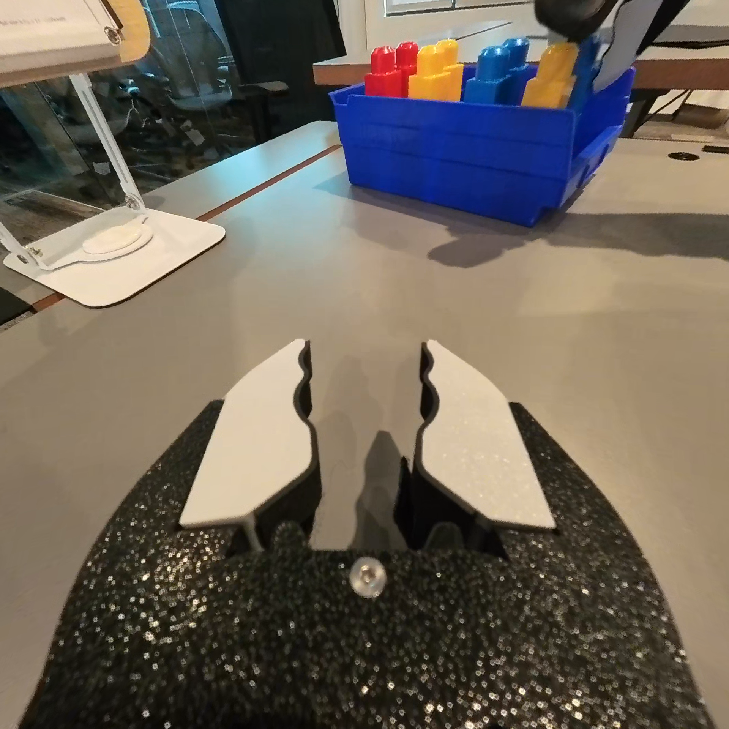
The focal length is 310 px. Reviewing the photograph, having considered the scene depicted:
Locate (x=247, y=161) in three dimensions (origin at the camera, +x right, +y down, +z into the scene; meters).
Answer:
(-0.214, -0.372, 0.560)

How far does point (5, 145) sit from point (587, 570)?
4776 millimetres

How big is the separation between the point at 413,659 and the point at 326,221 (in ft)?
1.326

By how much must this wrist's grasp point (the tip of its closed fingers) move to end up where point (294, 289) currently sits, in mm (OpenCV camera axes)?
(-66, -62, 143)

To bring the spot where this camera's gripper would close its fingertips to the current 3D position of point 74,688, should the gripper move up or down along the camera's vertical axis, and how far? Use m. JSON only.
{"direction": "down", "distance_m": 0.053}

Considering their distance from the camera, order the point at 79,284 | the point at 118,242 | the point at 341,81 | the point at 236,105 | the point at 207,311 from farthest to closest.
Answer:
the point at 236,105 > the point at 341,81 > the point at 118,242 > the point at 79,284 > the point at 207,311

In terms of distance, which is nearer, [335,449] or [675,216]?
[335,449]

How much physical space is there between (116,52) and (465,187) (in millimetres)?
376

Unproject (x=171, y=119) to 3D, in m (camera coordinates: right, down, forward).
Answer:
(-1.791, -2.265, 2.831)

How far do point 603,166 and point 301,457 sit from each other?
0.580 m

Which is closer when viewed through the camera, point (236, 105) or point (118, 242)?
point (118, 242)

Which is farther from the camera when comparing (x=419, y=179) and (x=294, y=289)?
(x=419, y=179)

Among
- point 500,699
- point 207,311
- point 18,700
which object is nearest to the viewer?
point 500,699

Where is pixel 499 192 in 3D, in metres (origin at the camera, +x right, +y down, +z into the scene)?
(0.144, -0.183, 0.326)

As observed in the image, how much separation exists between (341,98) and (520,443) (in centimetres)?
47.6

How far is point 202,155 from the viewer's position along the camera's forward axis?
289.3 centimetres

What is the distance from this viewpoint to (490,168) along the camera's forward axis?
1.032 feet

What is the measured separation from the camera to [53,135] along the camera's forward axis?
2336 mm

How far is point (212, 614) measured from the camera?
4.5 centimetres

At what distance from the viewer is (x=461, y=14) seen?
2.849 meters

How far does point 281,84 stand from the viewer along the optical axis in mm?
904

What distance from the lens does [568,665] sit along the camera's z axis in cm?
4.1

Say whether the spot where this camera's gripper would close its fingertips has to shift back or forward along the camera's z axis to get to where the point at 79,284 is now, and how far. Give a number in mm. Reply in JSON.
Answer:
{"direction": "forward", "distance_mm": 167}

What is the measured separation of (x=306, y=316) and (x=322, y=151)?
468 mm

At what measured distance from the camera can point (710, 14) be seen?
83.65 inches

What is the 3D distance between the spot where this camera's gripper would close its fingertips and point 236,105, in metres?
3.732

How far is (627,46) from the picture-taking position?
252mm
